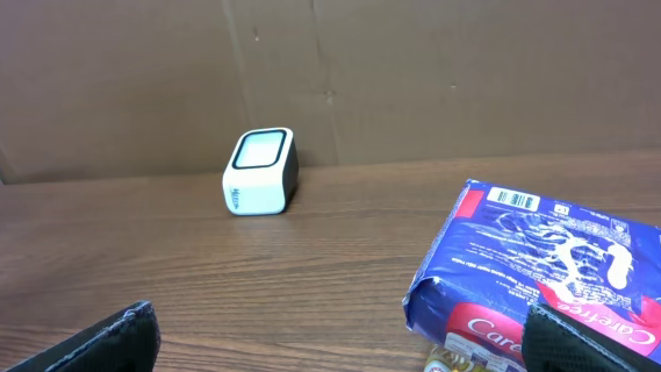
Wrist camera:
The scanner at pixel (261, 170) — depth? Around 52.7 cm.
Could you estimate how far the brown cardboard wall at pixel (435, 58) is from the camera? Around 55.6 cm.
Now find how far the purple-blue packet at pixel (551, 269) is from the barcode at pixel (518, 198). Around 6.6 cm.
Determine whether point (537, 119) or the barcode at pixel (518, 198) is closer to the camera. The barcode at pixel (518, 198).
